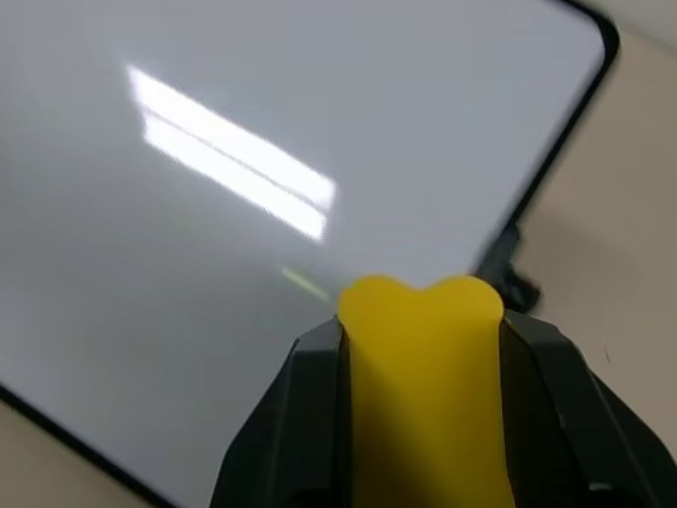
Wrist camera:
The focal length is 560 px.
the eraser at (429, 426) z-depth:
0.086 m
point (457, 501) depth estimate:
0.082 m
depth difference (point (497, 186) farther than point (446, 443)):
0.088 m
